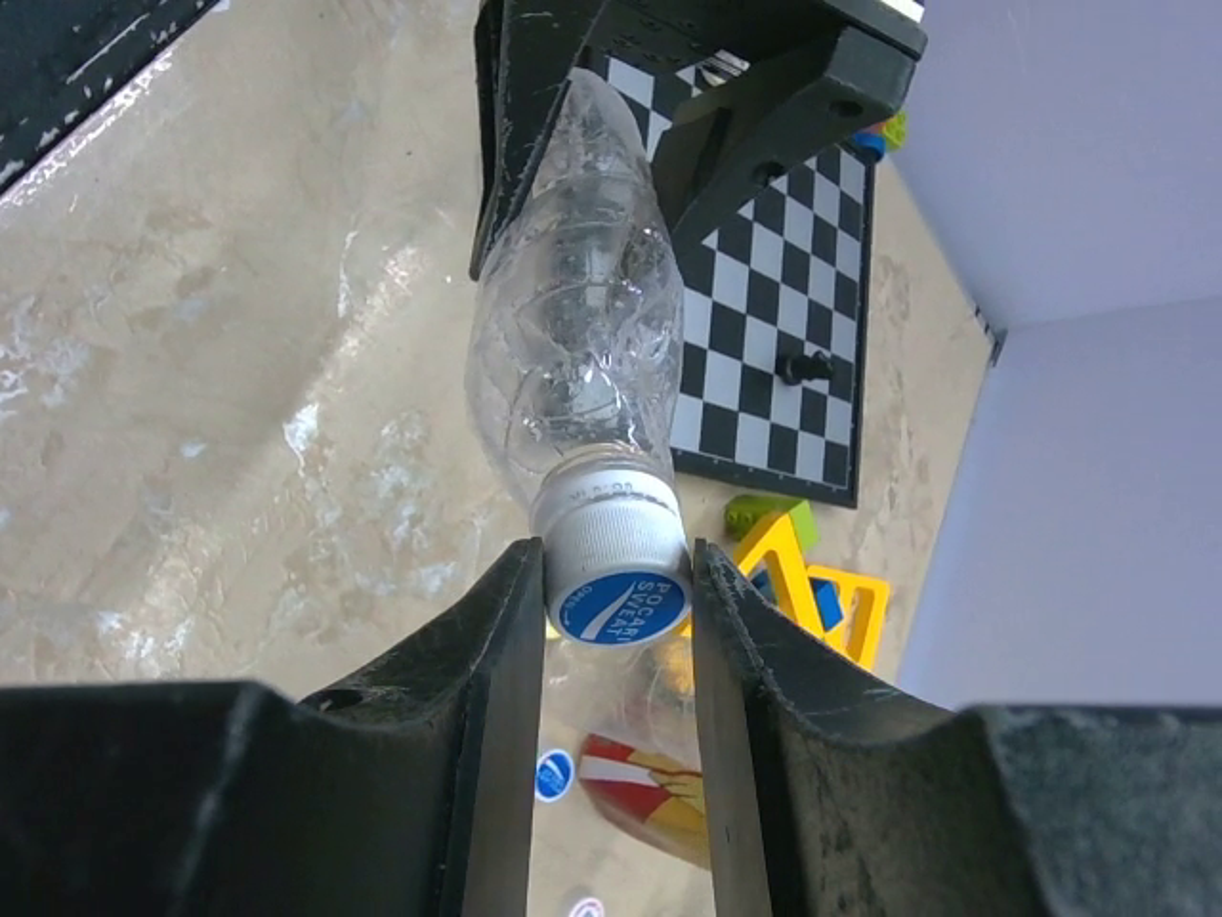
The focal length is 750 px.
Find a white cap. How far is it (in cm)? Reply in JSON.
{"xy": [617, 564], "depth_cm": 13.8}
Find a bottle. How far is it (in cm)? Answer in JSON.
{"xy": [579, 319], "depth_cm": 17.7}
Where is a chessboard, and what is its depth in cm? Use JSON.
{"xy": [778, 281], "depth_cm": 56.4}
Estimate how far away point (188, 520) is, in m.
0.321
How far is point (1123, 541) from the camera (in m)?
0.676
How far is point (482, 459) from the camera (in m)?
0.418
